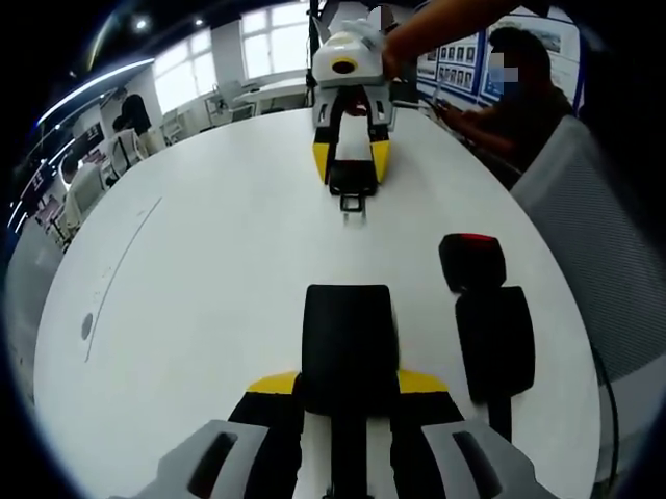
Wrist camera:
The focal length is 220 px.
Query: Is the point at column 502, row 188 less than 20 cm out from the lens? Return a boolean.
Result: False
Query: quick q: the point at column 226, row 414 under 6 cm from the cam? Return a boolean.
Result: False
Query: Depth of the point at column 359, row 234 from the viewer?
Result: The distance from the camera to the point at column 359, row 234 is 20 cm.
Query: Is it the point at column 296, row 193 or the point at column 427, row 135 that's closer to the camera?
Result: Depth-wise, of the point at column 296, row 193 and the point at column 427, row 135, the nearer is the point at column 296, row 193.
Query: I want the one farther from the camera, the point at column 390, row 137 or the point at column 238, row 227.
Result: Of the point at column 390, row 137 and the point at column 238, row 227, the one sitting further away is the point at column 390, row 137.
